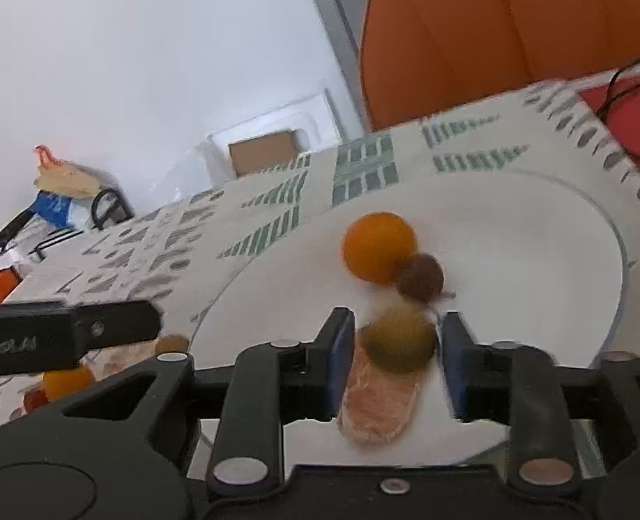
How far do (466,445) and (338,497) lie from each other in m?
0.11

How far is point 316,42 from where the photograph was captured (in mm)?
1619

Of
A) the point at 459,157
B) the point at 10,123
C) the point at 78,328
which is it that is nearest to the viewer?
the point at 78,328

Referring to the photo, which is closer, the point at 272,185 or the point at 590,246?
the point at 590,246

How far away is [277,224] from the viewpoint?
0.43 m

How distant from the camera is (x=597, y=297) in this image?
179 millimetres

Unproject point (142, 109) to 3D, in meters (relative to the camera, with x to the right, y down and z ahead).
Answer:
(-0.679, -0.540, 1.823)

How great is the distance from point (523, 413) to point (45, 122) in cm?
224.3

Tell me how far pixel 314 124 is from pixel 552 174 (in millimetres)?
1501

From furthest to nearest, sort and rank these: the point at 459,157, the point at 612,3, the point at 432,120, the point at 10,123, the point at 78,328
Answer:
the point at 10,123
the point at 612,3
the point at 432,120
the point at 459,157
the point at 78,328

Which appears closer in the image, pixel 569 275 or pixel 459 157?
pixel 569 275

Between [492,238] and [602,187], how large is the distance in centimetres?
7.8

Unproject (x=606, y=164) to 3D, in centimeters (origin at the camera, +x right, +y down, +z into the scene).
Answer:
(17.3, -5.5, 27.8)

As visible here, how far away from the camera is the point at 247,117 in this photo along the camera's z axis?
179.0cm

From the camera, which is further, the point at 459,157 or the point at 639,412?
the point at 459,157

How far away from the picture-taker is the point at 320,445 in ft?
0.69

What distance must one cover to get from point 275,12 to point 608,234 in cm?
162.2

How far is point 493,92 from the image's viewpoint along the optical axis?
68.7cm

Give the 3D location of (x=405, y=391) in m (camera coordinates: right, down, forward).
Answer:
(0.034, 0.055, 0.211)

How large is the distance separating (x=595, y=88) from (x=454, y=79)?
27.9 centimetres

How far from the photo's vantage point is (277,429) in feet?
0.24

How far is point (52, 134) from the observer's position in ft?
6.29

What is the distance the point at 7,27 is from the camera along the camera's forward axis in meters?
1.68
